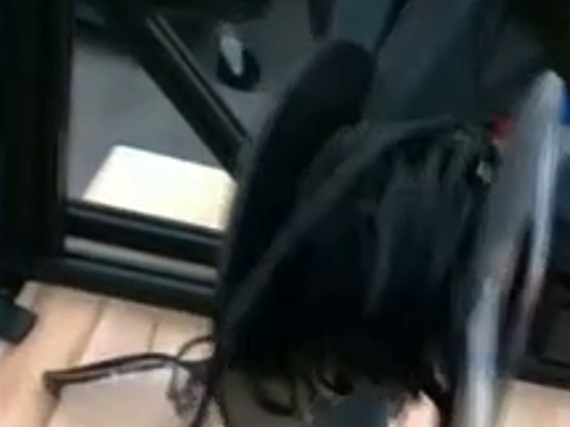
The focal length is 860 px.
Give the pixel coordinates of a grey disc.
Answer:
(489,319)

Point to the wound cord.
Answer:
(348, 279)

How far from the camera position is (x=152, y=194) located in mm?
690

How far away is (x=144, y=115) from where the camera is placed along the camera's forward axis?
2312 millimetres

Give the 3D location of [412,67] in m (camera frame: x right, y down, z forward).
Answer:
(0.021, -0.024, 0.141)

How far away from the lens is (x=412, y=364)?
0.12 meters

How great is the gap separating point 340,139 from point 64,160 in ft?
1.46

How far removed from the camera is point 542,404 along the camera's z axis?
22.25 inches

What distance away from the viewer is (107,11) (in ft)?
1.60

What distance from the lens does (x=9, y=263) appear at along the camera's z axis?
1.902 feet

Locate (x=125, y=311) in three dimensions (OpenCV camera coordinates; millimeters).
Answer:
(-99, 65, 579)

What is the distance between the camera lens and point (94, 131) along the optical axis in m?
2.21

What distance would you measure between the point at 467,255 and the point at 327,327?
0.02m

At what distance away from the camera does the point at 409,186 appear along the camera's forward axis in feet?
0.40
